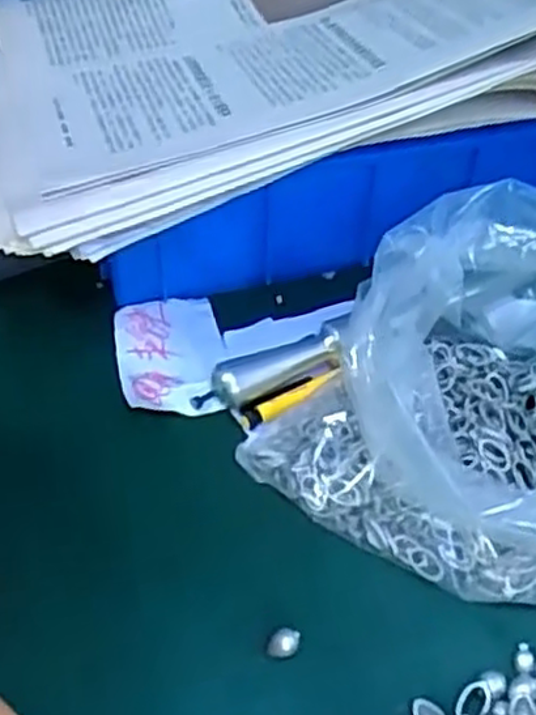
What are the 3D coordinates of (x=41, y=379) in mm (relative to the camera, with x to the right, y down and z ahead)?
(-106, 10, 409)

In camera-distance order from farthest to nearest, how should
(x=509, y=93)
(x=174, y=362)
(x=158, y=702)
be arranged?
(x=174, y=362), (x=509, y=93), (x=158, y=702)

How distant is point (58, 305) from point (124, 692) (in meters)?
0.21

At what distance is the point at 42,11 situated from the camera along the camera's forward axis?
17.81 inches

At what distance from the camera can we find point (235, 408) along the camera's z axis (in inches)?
15.63

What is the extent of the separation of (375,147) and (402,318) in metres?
0.08

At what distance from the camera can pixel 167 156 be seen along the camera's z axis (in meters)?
0.36

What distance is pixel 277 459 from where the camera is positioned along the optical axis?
377 millimetres

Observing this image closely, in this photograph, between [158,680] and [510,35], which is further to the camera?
[510,35]

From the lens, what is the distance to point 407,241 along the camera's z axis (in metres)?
0.36

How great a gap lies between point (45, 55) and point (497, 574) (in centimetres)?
32.7

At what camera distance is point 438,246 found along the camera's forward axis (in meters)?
0.38

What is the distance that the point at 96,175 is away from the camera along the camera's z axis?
35.6 centimetres

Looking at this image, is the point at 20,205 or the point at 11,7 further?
the point at 11,7

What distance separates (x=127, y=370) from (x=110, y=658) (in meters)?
0.14

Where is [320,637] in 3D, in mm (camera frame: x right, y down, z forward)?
(20, 105, 337)

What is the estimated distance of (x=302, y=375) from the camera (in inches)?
16.00

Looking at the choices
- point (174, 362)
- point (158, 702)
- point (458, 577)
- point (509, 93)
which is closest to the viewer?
point (158, 702)

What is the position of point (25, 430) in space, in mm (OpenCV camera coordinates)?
(-107, 32, 386)

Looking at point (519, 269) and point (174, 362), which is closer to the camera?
point (519, 269)

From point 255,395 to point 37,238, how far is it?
120mm

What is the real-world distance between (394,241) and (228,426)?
114mm

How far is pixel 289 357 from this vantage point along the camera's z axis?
0.41m
